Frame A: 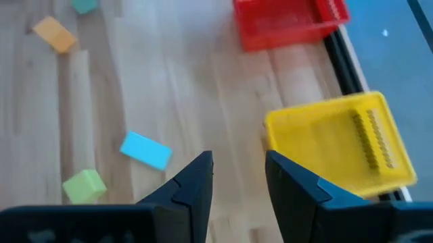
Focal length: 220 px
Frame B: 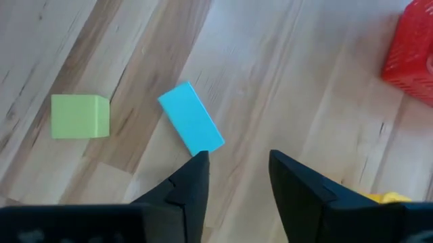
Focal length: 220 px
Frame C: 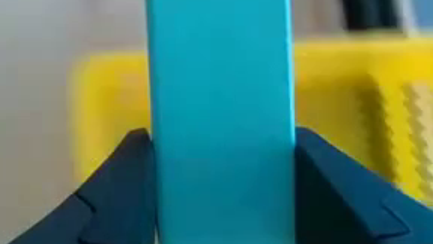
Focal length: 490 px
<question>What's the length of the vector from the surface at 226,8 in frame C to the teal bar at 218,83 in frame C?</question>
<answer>14 millimetres</answer>
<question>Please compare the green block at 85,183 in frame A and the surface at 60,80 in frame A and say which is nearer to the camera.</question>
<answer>The green block at 85,183 in frame A</answer>
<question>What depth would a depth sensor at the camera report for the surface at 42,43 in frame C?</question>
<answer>206 millimetres</answer>
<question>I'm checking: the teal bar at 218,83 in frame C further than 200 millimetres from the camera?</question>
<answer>Nope</answer>
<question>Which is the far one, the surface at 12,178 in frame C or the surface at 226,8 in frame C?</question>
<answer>The surface at 12,178 in frame C</answer>
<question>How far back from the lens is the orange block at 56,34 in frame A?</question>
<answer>298 millimetres</answer>
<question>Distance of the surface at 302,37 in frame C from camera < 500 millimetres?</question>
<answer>Yep</answer>
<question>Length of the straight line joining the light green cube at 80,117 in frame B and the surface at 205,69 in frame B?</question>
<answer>106 millimetres</answer>
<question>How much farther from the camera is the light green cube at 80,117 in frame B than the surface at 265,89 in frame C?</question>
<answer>61 millimetres</answer>
